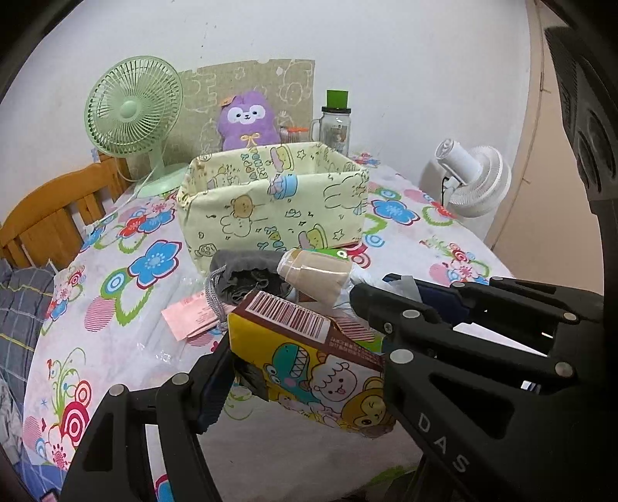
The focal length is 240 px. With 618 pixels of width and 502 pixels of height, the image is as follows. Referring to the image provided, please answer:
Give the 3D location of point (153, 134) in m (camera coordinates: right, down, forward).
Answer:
(-0.311, -0.267, 0.333)

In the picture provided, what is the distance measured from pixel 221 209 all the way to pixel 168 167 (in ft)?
1.60

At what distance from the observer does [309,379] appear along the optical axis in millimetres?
75

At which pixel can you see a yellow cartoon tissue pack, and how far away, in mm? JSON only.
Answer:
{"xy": [309, 367], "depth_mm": 75}

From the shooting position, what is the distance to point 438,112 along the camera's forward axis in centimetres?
62.5

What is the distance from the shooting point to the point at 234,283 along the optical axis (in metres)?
0.20

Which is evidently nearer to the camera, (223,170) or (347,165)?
(347,165)

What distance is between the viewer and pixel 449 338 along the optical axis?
2.55 inches

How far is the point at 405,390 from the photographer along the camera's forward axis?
5.3cm

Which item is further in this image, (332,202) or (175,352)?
(332,202)

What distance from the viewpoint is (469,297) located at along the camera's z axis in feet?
0.32

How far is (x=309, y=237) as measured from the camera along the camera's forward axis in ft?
0.84

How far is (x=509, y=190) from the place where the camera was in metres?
0.85

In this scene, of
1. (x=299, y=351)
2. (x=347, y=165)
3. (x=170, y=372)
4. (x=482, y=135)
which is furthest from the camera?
(x=482, y=135)

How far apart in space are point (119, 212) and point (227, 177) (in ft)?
0.98

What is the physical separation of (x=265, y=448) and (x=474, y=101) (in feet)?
3.77

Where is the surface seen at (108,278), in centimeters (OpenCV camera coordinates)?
(-28.5, 1.2, 24.2)

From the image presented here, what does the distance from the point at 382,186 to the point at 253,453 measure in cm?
47.1
